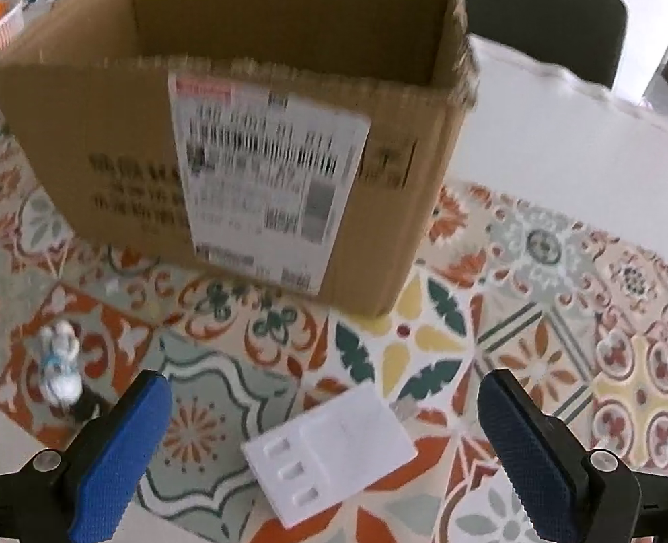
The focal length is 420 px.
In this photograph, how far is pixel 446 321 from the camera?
0.251 meters

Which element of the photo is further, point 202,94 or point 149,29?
point 149,29

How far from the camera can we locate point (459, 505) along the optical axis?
19.1 centimetres

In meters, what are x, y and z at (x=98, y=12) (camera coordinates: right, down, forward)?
(-0.161, -0.177, 0.210)

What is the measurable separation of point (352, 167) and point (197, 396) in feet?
0.498

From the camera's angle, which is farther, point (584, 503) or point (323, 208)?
point (323, 208)

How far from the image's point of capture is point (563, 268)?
0.279m

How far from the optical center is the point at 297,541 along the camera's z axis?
178 mm

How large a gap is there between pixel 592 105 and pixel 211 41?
452 mm

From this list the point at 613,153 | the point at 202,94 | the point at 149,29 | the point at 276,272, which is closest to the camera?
the point at 202,94

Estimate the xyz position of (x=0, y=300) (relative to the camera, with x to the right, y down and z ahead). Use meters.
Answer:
(-0.245, 0.023, 0.232)

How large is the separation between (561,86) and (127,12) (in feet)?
1.612

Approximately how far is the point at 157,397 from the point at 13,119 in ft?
0.617

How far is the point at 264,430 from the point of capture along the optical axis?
0.684 feet

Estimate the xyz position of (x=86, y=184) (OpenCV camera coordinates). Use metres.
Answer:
(-0.142, -0.050, 0.204)

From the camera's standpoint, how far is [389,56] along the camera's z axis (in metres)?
0.249

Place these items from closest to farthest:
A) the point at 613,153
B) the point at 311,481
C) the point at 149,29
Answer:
the point at 311,481
the point at 149,29
the point at 613,153

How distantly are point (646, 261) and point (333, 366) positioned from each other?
0.946 feet

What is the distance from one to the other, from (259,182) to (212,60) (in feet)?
0.579

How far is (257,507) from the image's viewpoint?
0.610ft

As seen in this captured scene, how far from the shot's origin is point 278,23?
244 mm

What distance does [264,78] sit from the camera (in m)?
0.123

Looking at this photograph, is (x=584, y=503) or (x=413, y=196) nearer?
(x=584, y=503)
